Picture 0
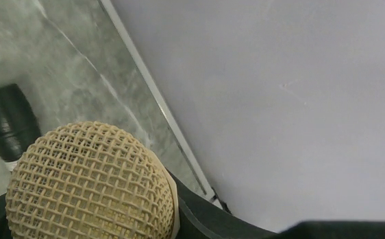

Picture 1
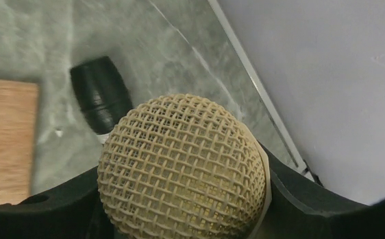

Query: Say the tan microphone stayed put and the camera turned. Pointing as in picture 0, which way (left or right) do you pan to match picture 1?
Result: left
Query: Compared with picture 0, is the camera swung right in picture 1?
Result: no
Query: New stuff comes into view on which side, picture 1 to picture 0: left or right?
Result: right
